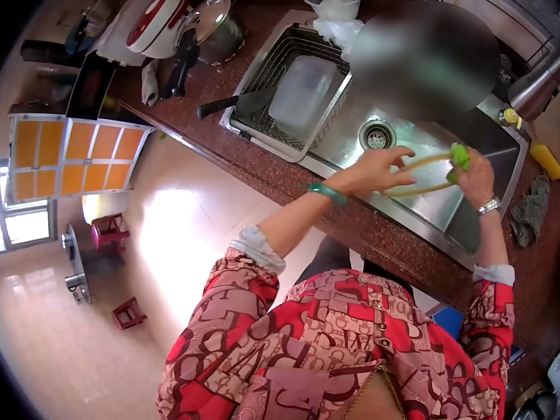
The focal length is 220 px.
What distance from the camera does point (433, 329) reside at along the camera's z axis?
0.196 meters

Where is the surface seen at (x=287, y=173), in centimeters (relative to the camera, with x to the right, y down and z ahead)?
(1.5, -8.0, 46.6)

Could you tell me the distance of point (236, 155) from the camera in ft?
1.681

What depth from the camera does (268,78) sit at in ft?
1.686

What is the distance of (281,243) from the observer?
1.079ft

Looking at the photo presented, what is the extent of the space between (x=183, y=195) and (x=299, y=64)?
148.2cm

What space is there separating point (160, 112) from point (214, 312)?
0.713 m

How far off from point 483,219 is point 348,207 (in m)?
0.272

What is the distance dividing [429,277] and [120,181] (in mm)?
2382

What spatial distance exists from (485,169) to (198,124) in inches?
26.72

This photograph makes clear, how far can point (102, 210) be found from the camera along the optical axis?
1.785 meters

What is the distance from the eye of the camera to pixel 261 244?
290 millimetres

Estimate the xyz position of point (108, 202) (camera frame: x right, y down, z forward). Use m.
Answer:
(-1.889, -0.083, 1.812)

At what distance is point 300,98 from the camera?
1.501ft

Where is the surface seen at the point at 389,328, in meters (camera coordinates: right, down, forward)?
(0.126, 0.141, 0.202)

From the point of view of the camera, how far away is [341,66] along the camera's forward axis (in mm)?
454

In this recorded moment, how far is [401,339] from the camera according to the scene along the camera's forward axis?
0.596 feet

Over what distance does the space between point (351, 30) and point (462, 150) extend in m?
0.309
